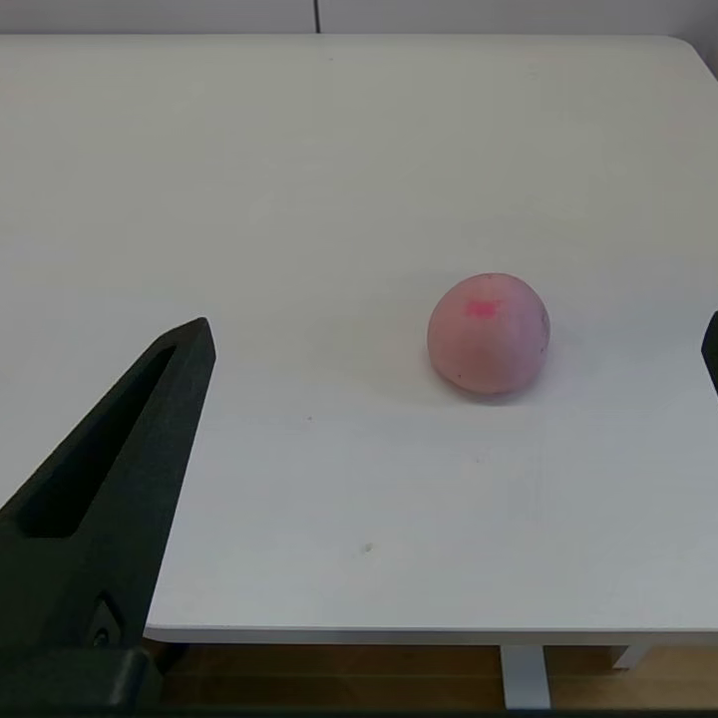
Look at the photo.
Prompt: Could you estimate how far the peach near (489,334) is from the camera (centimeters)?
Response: 28.4

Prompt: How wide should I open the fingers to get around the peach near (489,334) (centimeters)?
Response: 5.7

